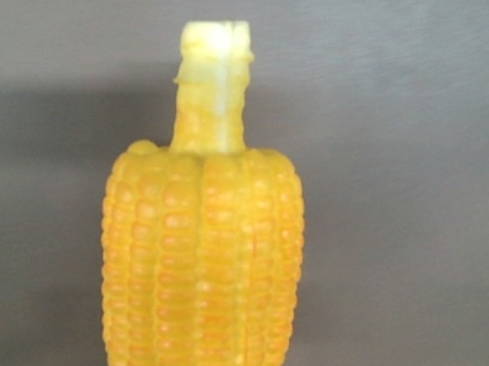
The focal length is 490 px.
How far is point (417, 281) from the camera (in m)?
0.21
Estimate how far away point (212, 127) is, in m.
0.11
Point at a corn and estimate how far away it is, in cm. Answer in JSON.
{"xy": [203, 226], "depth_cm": 10.4}
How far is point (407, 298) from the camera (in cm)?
21.1
